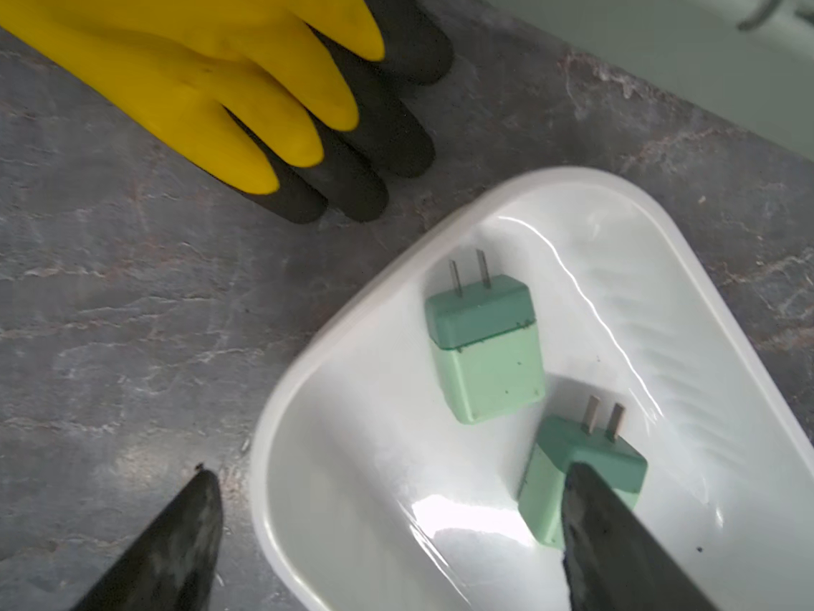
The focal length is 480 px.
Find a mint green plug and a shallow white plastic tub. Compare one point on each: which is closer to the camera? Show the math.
Mint green plug: pixel (481, 317), depth ≈ 18.8 cm
Shallow white plastic tub: pixel (390, 529), depth ≈ 21.7 cm
Compare the depths: 18.8 < 21.7
Closer: mint green plug
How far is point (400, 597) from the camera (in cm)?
19.2
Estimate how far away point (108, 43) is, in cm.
16.6
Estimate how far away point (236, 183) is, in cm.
17.9
